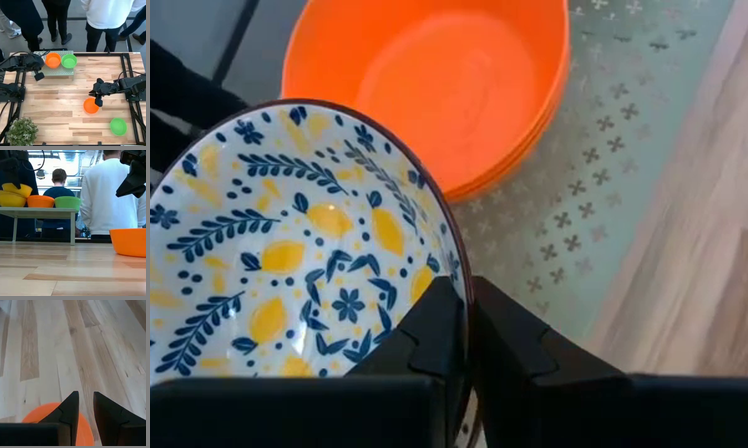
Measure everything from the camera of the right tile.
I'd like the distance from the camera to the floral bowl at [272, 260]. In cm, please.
The floral bowl at [272, 260] has a depth from the camera of 14.8 centimetres.
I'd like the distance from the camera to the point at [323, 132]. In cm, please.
The point at [323, 132] has a depth from the camera of 12.4 centimetres.
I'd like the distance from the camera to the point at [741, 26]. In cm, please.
The point at [741, 26] has a depth from the camera of 30.4 centimetres.
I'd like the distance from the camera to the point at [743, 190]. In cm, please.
The point at [743, 190] has a depth from the camera of 28.6 centimetres.
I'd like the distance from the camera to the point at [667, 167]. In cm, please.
The point at [667, 167] has a depth from the camera of 30.3 centimetres.
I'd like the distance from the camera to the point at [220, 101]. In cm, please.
The point at [220, 101] has a depth from the camera of 104.7 centimetres.
